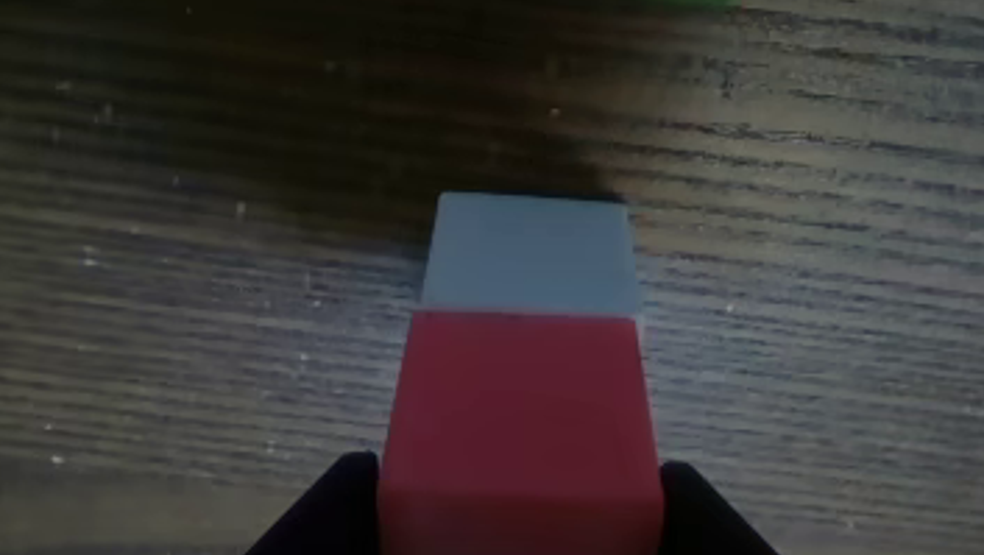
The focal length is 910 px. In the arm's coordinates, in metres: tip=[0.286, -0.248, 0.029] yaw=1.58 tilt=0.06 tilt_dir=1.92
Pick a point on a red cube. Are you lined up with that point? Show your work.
Red cube: at (519, 467)
Where the gripper would land: (506, 514)
Error right in the picture ≈ 0.001 m
Error up in the picture ≈ 0.016 m
Picture right, in the arm's axes = (cos(yaw), sin(yaw)) = (cos(1.58), sin(1.58)) = (-0.009, 1.000)
Picture up, in the arm's axes = (-sin(yaw), cos(yaw)) = (-1.000, -0.009)
Move = error right × picture right + error up × picture up = 0.001 × (-0.009, 1.000) + 0.016 × (-1.000, -0.009) = (-0.016, 0.001) m
Goal = tip + move = (0.286, -0.248) + (-0.016, 0.001) = (0.270, -0.247) m
Length of the move = √((-0.016)² + 0.001²) = 0.016 m
Lined up (within 0.02 m)? 0.016 < 0.02, so yes
